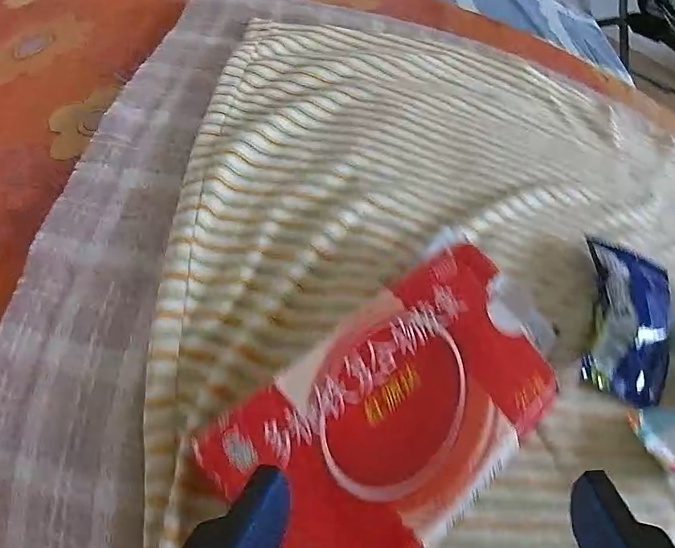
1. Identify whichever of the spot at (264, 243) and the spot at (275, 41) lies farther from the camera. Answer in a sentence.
Comparing the spot at (264, 243) with the spot at (275, 41), the object at greater depth is the spot at (275, 41).
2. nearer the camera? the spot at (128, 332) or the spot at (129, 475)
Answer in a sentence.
In the depth comparison of the spot at (128, 332) and the spot at (129, 475), the closer one is the spot at (129, 475).
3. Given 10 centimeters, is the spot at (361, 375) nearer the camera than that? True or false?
False.
